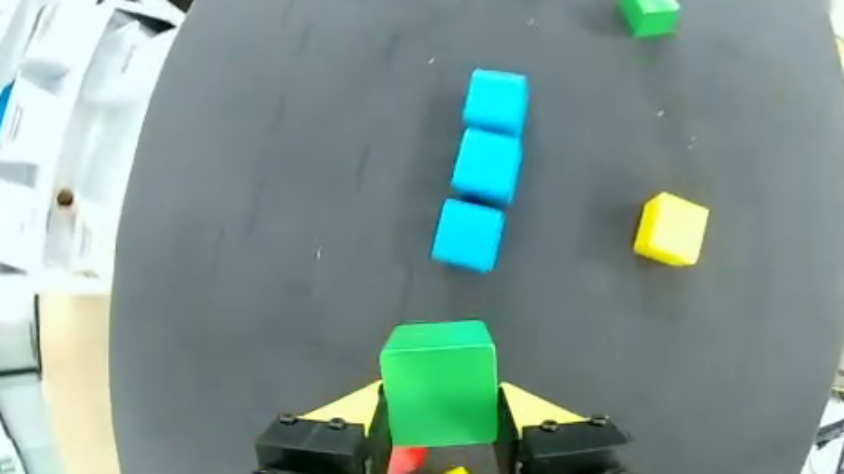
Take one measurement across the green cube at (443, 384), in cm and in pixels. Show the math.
Physical size ≈ 3.2 cm
Opposite edges: (382, 388), (498, 382)
Apparent size = √((498 - 382)² + (388 - 382)²) = 116 px
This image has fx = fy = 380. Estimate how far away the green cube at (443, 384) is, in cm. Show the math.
Distance = focal length · physical size / apparent size = 380 · 3.2 / 116 = 10.5 cm
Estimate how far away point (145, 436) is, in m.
0.277
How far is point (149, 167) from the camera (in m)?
0.299
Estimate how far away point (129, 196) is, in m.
0.305
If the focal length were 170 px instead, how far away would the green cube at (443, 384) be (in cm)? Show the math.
Distance = focal length · physical size / apparent size = 170 · 3.2 / 116 = 4.7 cm
